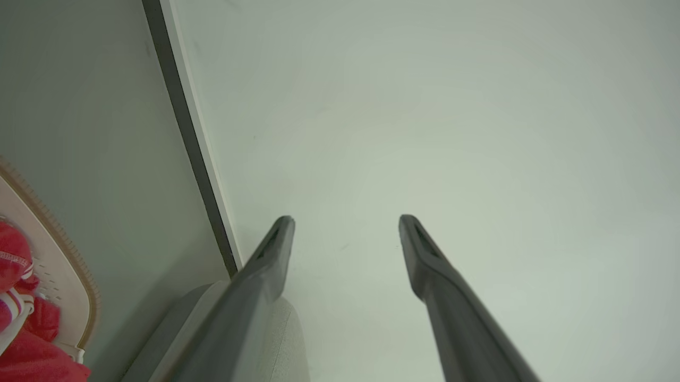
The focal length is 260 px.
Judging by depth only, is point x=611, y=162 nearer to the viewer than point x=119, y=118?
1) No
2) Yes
1)

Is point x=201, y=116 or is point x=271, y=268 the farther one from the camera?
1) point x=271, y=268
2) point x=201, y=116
2)

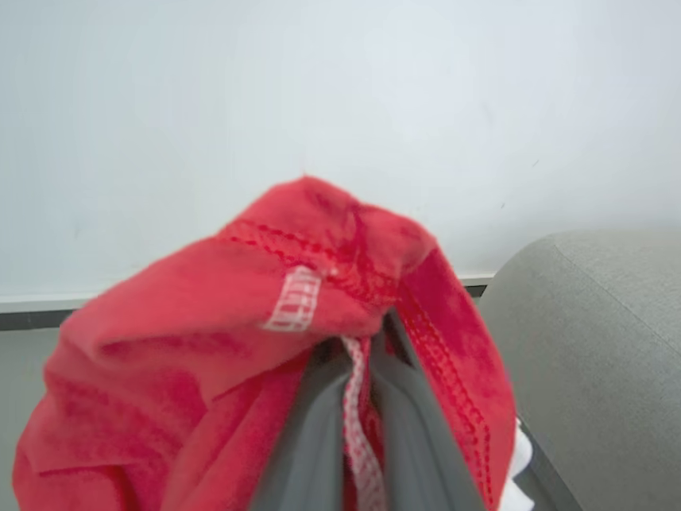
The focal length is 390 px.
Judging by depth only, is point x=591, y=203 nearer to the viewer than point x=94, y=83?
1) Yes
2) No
2)

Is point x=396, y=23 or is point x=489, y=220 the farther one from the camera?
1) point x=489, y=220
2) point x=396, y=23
1)

